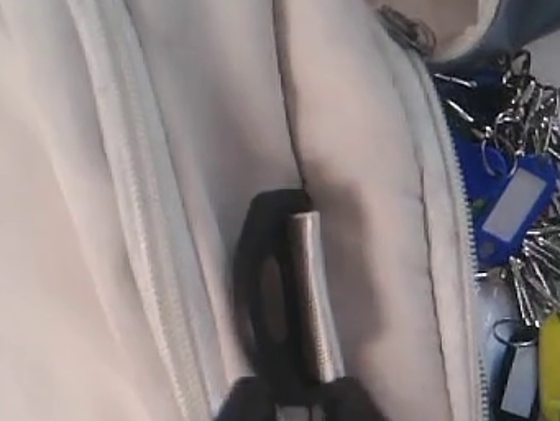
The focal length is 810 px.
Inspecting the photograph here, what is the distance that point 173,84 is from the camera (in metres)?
0.172

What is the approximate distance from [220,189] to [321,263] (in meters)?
0.028

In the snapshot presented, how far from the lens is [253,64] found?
0.182 meters

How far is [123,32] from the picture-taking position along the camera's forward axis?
6.54 inches

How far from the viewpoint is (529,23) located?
1.023ft

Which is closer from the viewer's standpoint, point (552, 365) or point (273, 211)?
point (273, 211)

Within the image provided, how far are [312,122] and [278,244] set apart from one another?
30 millimetres

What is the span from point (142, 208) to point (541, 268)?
22.3cm

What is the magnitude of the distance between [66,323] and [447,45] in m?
0.157

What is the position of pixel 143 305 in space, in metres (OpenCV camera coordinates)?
(-0.029, 0.020, 0.169)

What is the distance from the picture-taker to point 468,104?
0.323m

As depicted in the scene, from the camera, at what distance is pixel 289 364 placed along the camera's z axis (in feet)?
0.589

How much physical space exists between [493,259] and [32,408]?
0.186 m

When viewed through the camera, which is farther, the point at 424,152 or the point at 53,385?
the point at 53,385

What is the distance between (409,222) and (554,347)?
0.168m

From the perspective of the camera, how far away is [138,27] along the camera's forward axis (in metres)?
0.170

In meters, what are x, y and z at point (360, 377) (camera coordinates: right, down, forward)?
(0.019, 0.039, 0.190)

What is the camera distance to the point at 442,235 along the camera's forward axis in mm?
185

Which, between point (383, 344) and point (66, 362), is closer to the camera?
point (383, 344)

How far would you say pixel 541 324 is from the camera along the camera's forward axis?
32.9cm

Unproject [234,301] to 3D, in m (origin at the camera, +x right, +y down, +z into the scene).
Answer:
(-0.010, 0.020, 0.173)
